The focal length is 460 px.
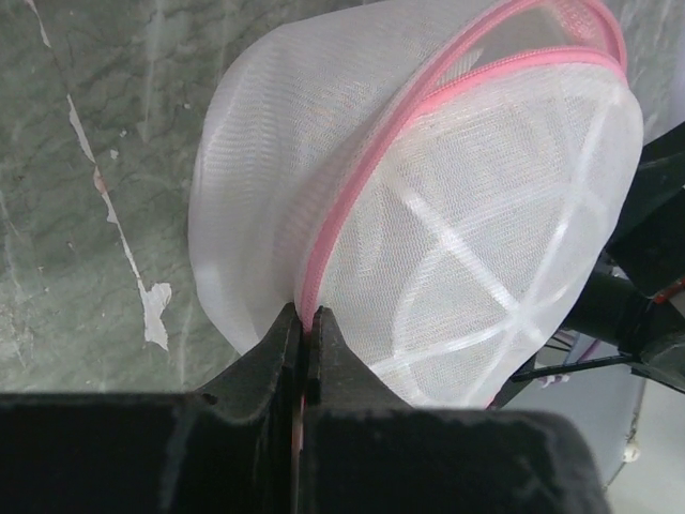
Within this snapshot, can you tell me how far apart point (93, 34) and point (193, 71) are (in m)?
0.04

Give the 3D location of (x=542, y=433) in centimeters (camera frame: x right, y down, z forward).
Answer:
(1.4, 1.2, 3.3)

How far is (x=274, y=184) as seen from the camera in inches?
5.69

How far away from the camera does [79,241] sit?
18.0 cm

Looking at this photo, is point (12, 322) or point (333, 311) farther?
point (12, 322)

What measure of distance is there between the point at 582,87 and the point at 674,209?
157mm

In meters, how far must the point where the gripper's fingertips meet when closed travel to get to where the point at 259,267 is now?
0.02

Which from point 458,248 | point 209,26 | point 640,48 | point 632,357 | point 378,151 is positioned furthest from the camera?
point 640,48

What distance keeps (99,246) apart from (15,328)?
0.04 m

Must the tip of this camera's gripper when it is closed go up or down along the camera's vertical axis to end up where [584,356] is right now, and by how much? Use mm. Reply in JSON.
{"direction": "down", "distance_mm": 100}

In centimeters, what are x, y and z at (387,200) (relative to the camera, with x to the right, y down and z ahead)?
(1.2, -1.5, 12.7)

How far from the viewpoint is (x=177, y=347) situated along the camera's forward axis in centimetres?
21.9

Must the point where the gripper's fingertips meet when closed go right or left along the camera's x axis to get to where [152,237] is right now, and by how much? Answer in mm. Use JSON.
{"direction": "left", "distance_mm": 72}

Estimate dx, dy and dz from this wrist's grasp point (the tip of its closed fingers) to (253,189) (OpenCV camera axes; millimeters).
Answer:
(-20, -41, 4)

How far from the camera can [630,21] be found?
425 mm

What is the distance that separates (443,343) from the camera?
0.15 m

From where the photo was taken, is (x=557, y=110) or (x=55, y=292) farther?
(x=55, y=292)

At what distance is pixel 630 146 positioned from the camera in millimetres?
153

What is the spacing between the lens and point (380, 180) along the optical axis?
0.407 ft

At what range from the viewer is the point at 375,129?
0.389 feet

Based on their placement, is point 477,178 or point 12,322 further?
point 12,322

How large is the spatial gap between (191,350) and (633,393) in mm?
806

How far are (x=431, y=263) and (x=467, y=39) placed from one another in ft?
0.20

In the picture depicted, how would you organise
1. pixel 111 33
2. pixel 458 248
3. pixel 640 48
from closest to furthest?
pixel 458 248
pixel 111 33
pixel 640 48

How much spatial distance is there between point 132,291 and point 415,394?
127mm

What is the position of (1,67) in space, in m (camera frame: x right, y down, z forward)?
(-0.114, -0.063, 0.151)

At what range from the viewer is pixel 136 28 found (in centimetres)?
17.3
